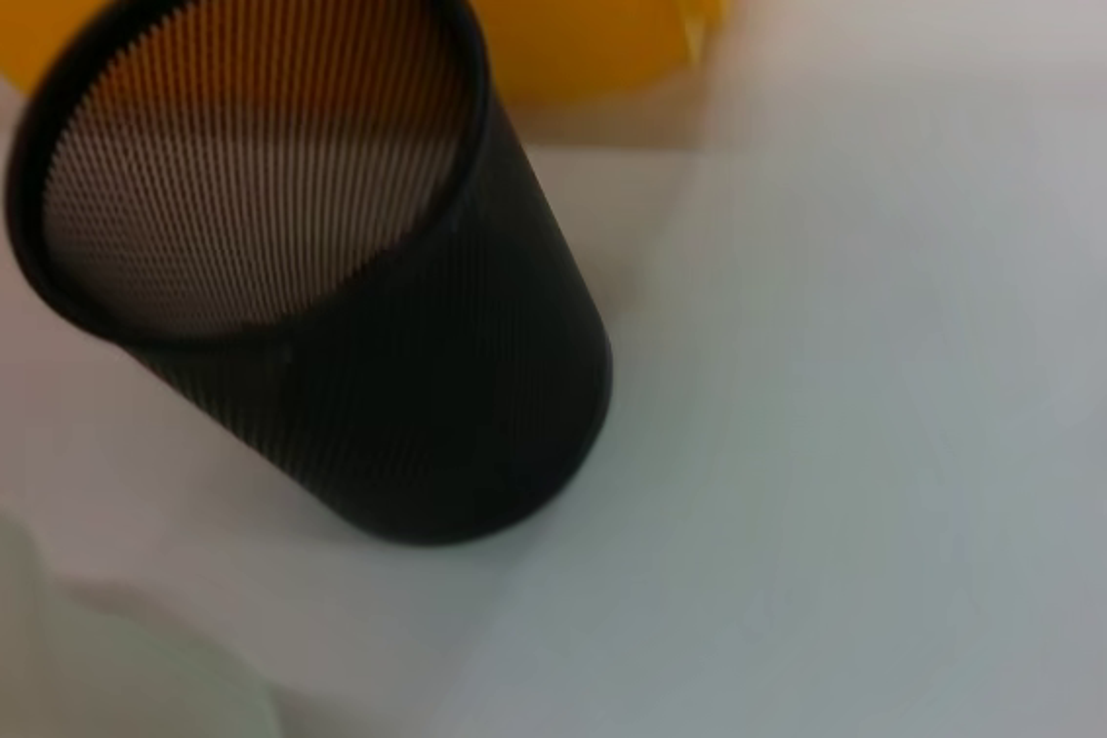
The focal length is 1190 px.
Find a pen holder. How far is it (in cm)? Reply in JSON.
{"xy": [334, 293], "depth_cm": 17.7}
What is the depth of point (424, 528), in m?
0.259
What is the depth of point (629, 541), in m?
0.261
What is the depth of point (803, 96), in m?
0.295
